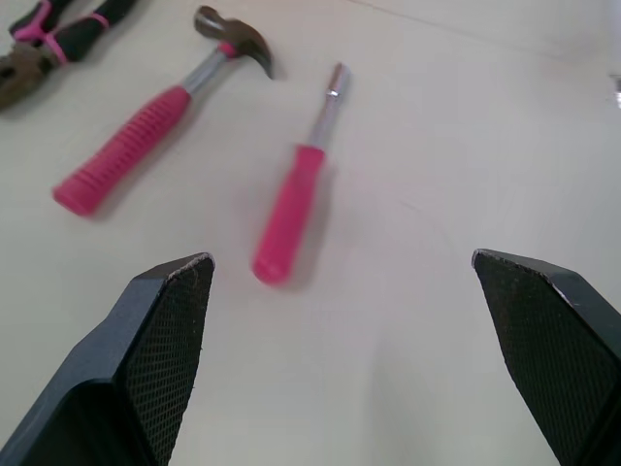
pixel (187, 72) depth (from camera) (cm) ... 25.5
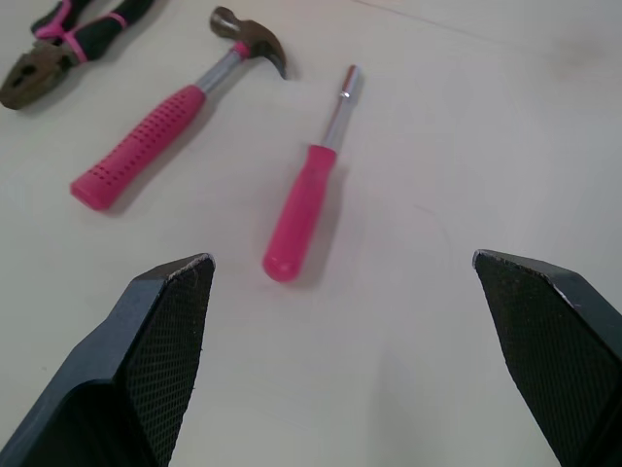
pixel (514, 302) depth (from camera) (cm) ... 8.2
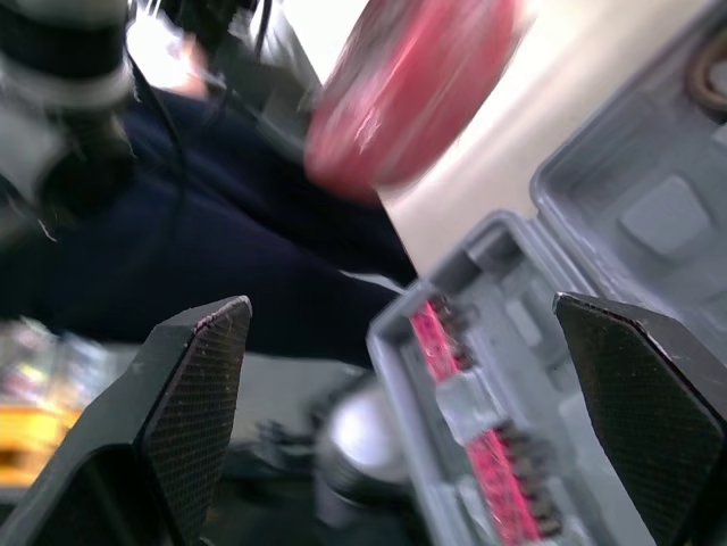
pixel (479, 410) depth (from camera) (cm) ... 21.4
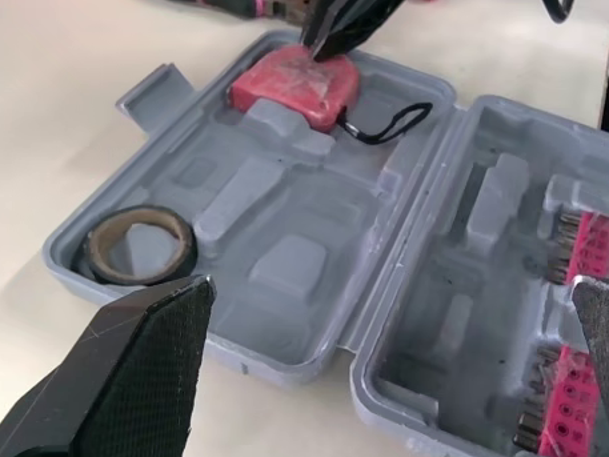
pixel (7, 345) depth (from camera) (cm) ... 19.9
